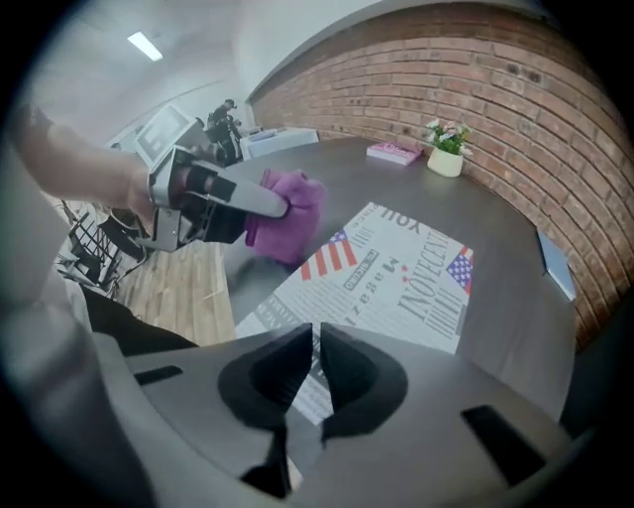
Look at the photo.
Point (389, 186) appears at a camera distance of 33.2 centimeters.
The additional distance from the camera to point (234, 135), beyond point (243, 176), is 156.6 centimeters.
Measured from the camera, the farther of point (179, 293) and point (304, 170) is point (179, 293).
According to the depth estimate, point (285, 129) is 127.7 centimeters from the camera.
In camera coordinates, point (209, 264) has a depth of 121.3 centimeters.
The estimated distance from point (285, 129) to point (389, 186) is 152.1 centimeters.
